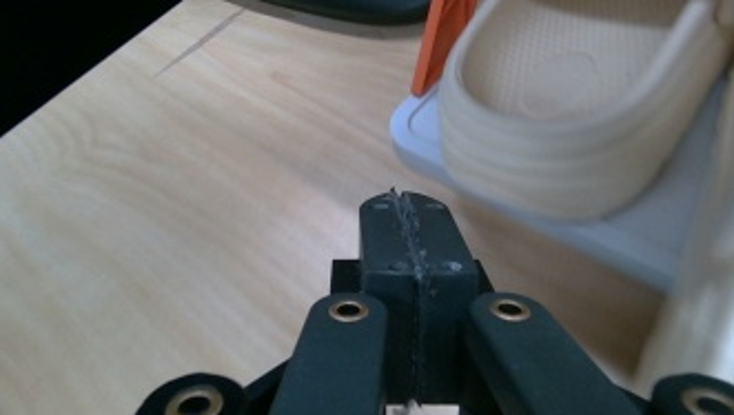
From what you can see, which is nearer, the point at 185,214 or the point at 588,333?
the point at 588,333

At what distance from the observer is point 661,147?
16.1 cm

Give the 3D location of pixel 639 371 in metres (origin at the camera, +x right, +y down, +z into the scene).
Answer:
(0.090, 0.054, 0.159)

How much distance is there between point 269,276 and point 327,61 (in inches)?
6.03

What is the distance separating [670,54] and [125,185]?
0.275m

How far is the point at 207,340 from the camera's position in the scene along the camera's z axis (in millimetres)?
207

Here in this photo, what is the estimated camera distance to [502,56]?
193mm

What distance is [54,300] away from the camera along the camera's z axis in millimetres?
243

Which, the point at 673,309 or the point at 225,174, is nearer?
the point at 673,309

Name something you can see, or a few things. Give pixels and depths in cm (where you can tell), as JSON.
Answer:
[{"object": "beige slipper", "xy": [568, 109]}, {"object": "orange post", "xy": [453, 9], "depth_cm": 23.3}]

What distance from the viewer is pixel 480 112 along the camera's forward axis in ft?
0.529

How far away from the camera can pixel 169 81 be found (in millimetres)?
340

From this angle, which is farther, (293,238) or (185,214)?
(185,214)

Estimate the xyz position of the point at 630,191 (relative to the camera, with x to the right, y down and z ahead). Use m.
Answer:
(0.093, -0.005, 0.171)

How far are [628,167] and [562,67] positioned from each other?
0.054m

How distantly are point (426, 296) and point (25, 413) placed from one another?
8.74 inches

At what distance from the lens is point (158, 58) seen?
362mm

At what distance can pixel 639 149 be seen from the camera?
156mm
